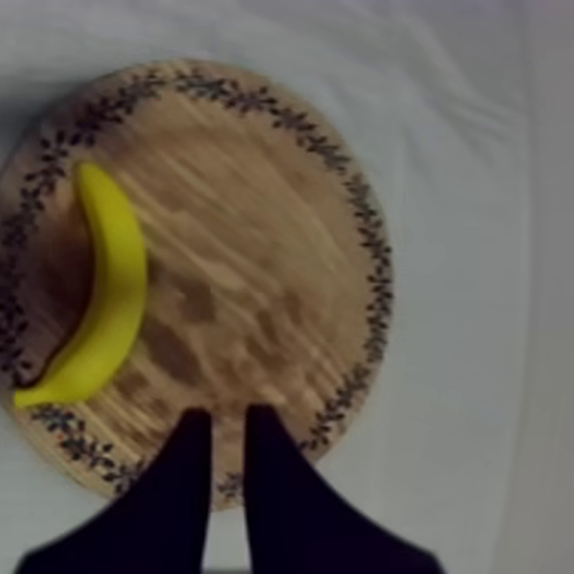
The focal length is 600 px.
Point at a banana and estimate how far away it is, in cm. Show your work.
Location: (104, 290)
Edge pixels: (64, 404), (123, 192)
Size in pixels = sqrt((123 - 64)**2 + (404 - 192)**2) = 220 px
Real size ~ 12.5 cm
Distance from the camera = focal length * real size / size in pixels = 600 * 12.5 / 220 = 34.1 cm
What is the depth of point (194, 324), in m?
0.384
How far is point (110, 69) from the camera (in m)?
0.349
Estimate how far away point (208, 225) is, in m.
0.386
